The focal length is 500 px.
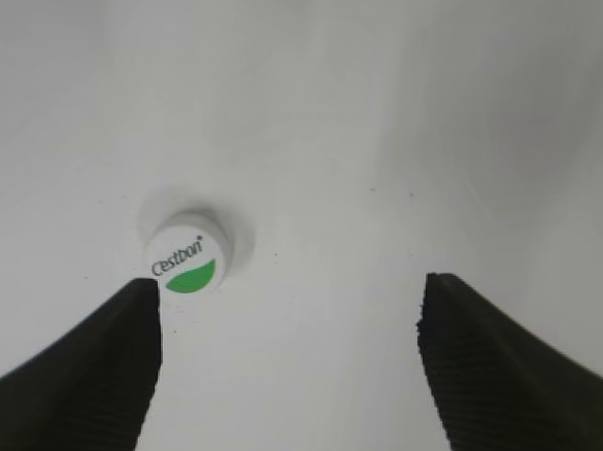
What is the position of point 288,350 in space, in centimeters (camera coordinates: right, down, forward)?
(-0.5, 4.9, 19.9)

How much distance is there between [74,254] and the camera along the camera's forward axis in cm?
19.1

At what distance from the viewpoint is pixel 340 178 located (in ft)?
0.574

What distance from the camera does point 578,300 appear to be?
0.184 metres

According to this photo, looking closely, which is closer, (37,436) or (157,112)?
(37,436)

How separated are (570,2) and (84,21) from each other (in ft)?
0.501

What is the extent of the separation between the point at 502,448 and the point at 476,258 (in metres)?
0.107

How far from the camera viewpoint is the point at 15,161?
180 millimetres

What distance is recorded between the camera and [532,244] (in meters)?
0.179

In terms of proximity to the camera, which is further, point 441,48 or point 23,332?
point 23,332

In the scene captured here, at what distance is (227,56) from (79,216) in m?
0.080

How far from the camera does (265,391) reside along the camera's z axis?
8.11 inches

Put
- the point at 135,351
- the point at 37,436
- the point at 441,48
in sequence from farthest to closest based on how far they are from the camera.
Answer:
the point at 441,48 > the point at 135,351 > the point at 37,436

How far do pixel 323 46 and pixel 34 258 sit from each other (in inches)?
5.22

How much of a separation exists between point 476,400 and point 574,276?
0.364 feet

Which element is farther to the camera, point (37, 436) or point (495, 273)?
point (495, 273)

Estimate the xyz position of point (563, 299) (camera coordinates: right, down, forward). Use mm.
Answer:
(94, 26, 185)

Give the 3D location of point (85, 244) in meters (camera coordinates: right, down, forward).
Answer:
(-0.081, 0.007, 0.189)

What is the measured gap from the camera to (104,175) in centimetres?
18.0

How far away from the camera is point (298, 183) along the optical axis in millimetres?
177

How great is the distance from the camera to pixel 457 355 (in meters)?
0.100

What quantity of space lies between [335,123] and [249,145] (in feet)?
0.099

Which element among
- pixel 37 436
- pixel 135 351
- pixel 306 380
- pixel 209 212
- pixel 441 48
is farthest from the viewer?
pixel 306 380
